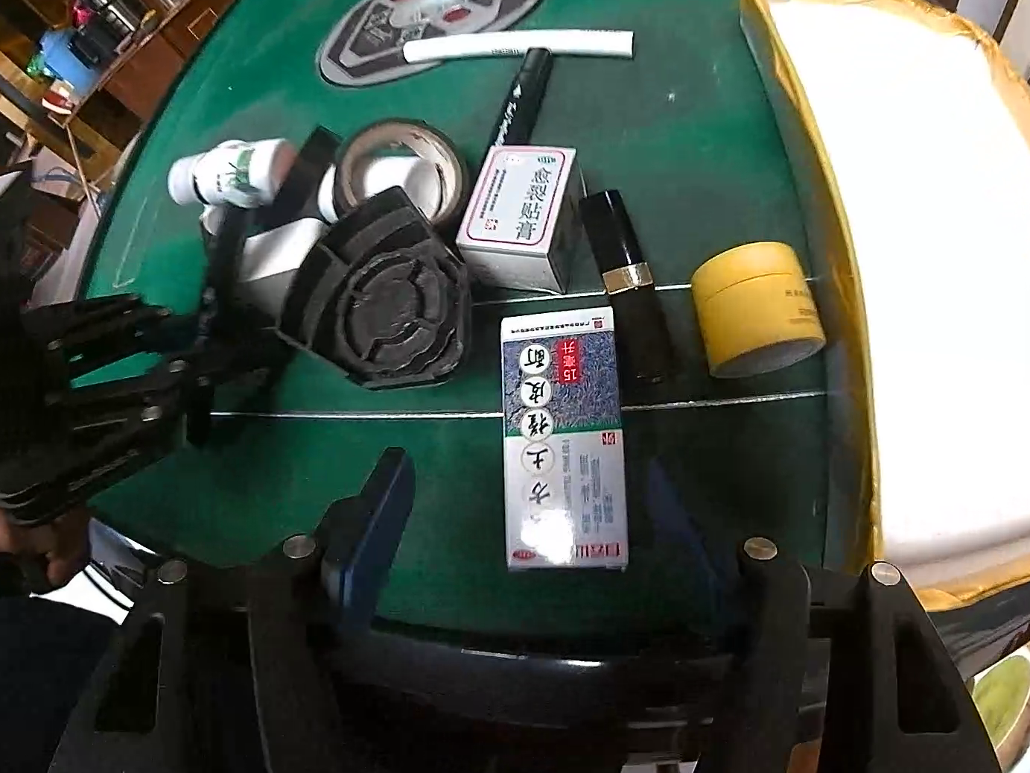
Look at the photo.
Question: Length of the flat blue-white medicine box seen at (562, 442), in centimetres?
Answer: 7.4

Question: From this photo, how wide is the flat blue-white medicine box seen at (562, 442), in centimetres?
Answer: 3.4

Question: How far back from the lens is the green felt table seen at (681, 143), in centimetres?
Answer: 18.9

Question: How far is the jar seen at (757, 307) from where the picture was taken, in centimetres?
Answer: 12.4

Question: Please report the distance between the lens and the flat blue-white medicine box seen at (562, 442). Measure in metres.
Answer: 0.127

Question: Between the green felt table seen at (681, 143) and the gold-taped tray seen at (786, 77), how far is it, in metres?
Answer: 0.062

